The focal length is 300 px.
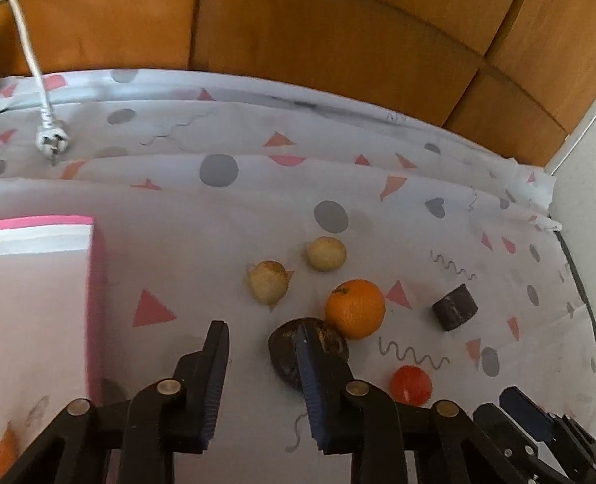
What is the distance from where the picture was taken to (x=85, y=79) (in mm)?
226

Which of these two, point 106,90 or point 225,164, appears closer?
point 225,164

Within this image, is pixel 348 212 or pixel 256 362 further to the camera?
pixel 348 212

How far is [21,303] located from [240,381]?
144 mm

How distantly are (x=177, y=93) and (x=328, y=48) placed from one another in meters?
0.18

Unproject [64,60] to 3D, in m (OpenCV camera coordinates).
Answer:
(-0.263, -0.219, 0.224)

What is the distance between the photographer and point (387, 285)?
0.762 feet

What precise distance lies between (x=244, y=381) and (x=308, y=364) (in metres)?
0.08

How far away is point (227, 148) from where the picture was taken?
0.25 m

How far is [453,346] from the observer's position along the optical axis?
0.22m

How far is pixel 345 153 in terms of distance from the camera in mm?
307

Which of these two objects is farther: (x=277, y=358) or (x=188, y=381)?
(x=277, y=358)

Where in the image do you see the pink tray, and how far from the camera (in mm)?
[94, 300], 130 mm

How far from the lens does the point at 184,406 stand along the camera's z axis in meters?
0.07

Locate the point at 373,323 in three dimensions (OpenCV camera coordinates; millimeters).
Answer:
(47, 50, 176)

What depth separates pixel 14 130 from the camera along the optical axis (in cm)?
19.2

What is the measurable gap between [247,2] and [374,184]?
0.770ft

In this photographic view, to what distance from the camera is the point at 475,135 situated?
0.44 metres
